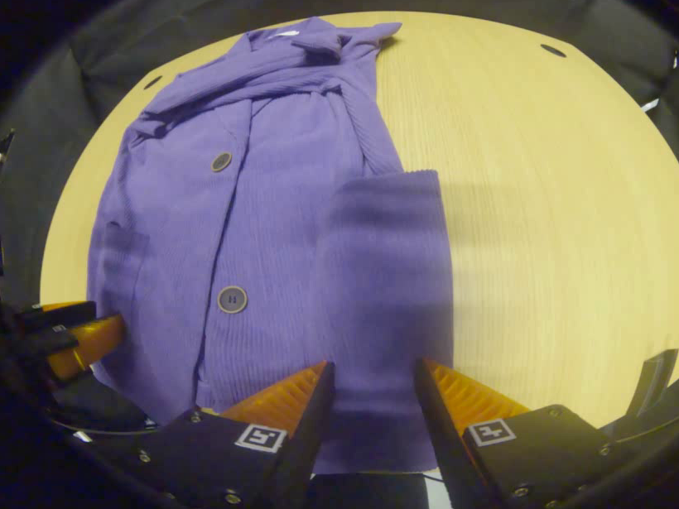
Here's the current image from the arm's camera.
**Question:** Less than 50 millimeters from the camera: is that where pixel (590, 291) is? Reply YES or NO.
**Answer:** NO

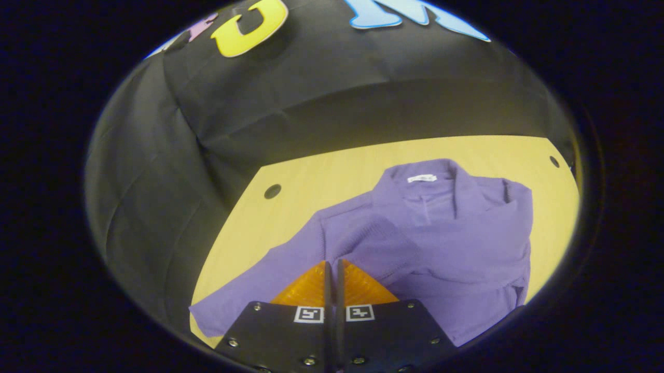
**Question:** Less than 510 millimeters from the camera: is that where the pale wooden table at (321, 182) is? Reply YES or NO.
**Answer:** YES

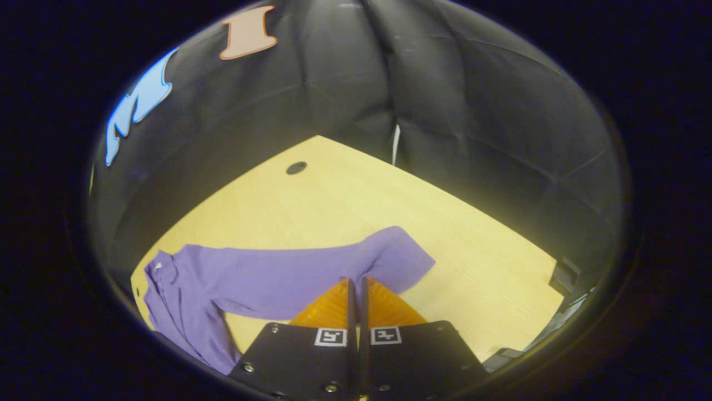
**Question:** Less than 460 millimeters from the camera: is that where the light wooden table at (311, 206) is? Reply YES or NO.
**Answer:** YES

